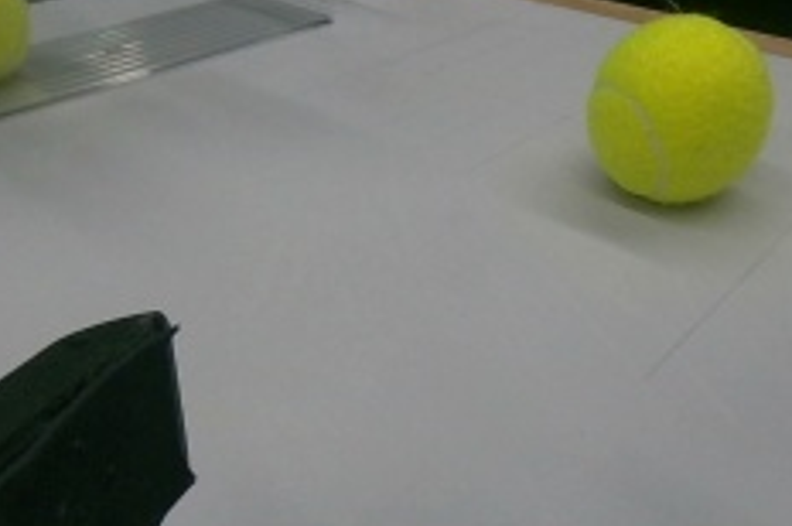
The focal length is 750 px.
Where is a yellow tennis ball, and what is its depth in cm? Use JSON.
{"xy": [677, 111], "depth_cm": 24.3}
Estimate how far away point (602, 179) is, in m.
0.300
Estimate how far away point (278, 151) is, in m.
0.319
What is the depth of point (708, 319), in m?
0.229
